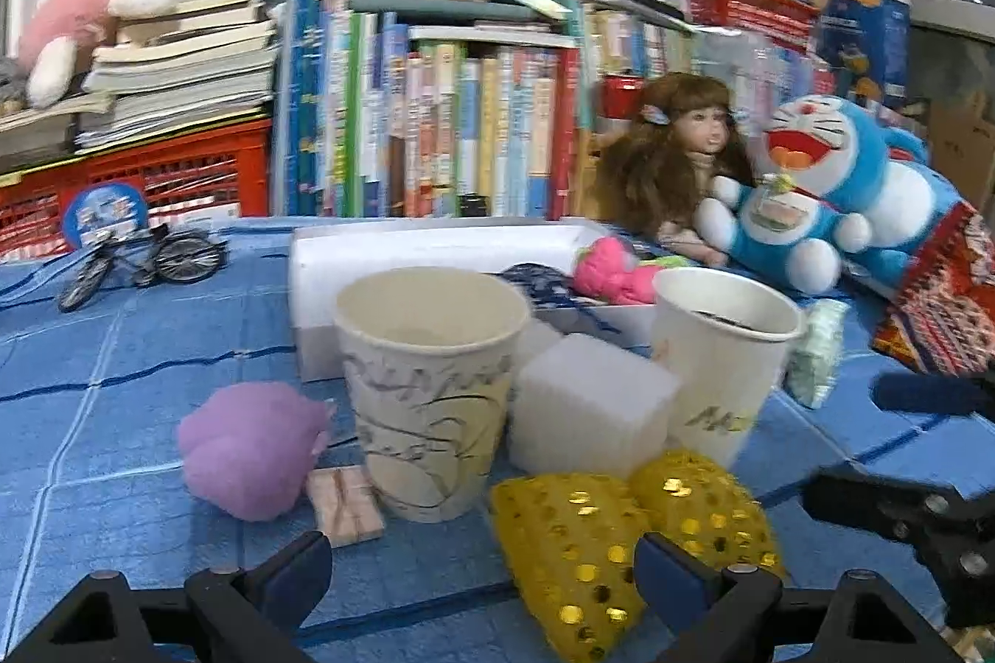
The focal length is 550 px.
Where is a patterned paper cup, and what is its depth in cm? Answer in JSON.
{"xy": [432, 392], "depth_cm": 18.9}
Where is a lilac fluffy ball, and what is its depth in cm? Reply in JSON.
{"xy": [250, 449], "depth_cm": 21.6}
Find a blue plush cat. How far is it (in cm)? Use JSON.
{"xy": [830, 191], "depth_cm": 46.3}
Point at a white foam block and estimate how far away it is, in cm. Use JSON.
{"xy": [589, 407], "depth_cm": 22.0}
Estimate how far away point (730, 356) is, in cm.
22.0
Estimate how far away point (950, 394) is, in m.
0.177
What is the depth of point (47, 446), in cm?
23.9
